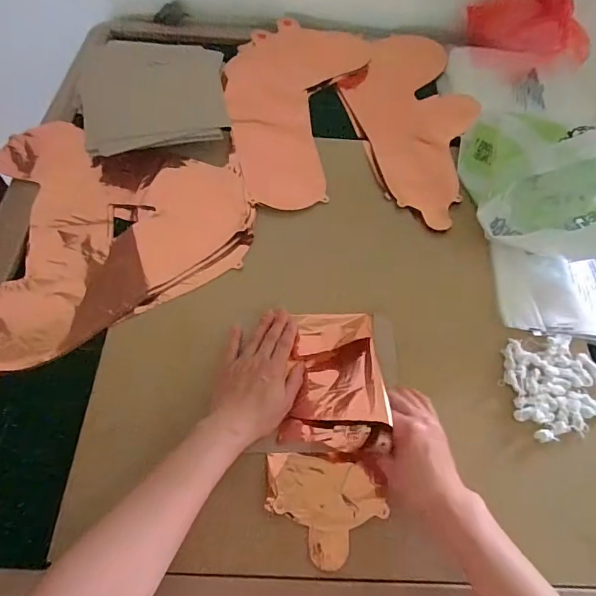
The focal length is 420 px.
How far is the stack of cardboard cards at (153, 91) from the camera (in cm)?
66.9
